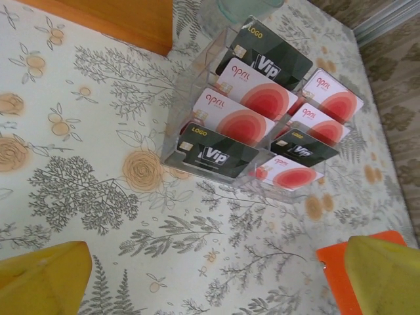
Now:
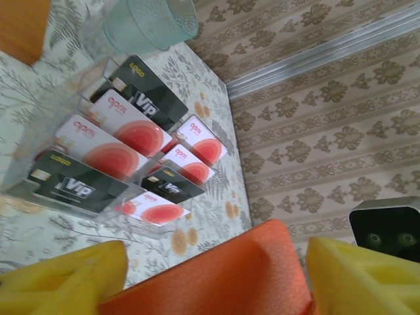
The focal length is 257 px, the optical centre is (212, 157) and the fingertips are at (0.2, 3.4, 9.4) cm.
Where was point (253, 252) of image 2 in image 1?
out of view
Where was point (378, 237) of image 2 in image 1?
out of view
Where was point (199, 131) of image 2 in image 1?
[328, 85]
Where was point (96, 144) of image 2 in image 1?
[226, 113]
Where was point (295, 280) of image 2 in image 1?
out of view
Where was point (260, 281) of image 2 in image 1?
out of view
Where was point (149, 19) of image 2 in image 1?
out of view
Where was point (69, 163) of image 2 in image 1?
[206, 133]
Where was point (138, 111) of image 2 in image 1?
[261, 74]
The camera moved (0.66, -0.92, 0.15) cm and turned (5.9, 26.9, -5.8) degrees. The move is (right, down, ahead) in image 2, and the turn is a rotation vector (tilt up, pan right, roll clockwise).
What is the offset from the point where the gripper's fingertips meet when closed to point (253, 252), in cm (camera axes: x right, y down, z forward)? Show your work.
Match in image 1: out of view, so can't triangulate
Depth by eye ≈ 9.2 cm
Right of the camera = (x - centre x) · depth / focal length = (253 - 212) · 9.2 / 257 = 1.5 cm
Down from the camera = (y - centre y) · depth / focal length = (252 - 157) · 9.2 / 257 = 3.4 cm
From the fingertips = (right, down, depth) - fingertips = (1.5, 3.4, 9.2) - (0.2, 3.4, 9.4) = (1.3, 0.0, -0.2) cm
Would the fingertips close on that exact spot? yes
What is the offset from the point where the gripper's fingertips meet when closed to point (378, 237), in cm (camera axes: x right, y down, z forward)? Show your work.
Match in image 1: out of view, so can't triangulate
Depth by eye ≈ 16.0 cm
Right of the camera ≈ 10.5 cm
Down from the camera ≈ 5.1 cm
From the fingertips = (right, down, depth) - fingertips = (10.5, 5.1, 16.0) - (0.2, 3.4, 9.4) = (10.3, 1.7, 6.6) cm
Would the fingertips close on that exact spot? no
